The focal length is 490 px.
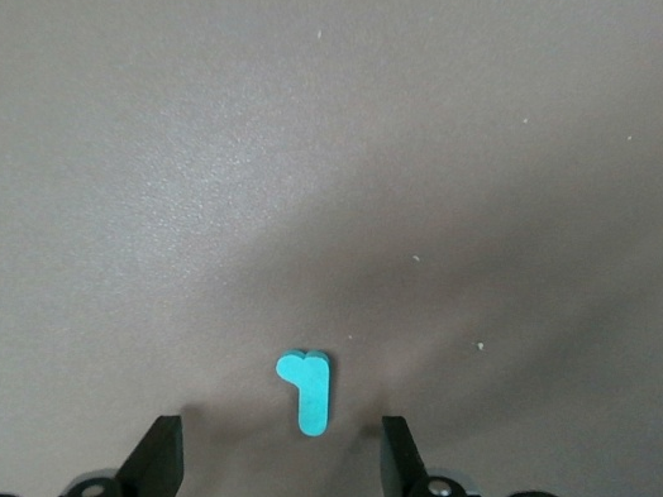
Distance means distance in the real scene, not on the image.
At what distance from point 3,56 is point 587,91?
0.609 feet

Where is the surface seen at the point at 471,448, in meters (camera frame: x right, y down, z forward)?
(0.046, 0.065, 0.161)

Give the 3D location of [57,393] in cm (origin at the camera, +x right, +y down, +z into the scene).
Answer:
(-9.2, 4.9, 15.9)

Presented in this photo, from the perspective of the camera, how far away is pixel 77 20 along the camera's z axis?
0.500 feet

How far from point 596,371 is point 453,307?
50 millimetres

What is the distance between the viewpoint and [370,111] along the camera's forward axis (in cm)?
15.5

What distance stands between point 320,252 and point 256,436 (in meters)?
0.07

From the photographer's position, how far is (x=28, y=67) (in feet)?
0.50

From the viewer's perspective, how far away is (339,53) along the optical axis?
0.503 feet

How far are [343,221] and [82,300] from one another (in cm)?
8.9

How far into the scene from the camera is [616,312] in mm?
159

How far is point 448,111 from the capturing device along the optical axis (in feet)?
0.51

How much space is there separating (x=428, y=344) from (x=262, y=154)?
0.264 ft

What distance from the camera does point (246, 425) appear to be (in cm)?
16.0

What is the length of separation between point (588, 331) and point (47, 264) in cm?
17.7

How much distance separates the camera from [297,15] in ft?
0.50

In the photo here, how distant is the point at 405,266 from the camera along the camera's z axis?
0.16 meters

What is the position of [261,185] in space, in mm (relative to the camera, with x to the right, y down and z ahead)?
(-22, -20, 156)
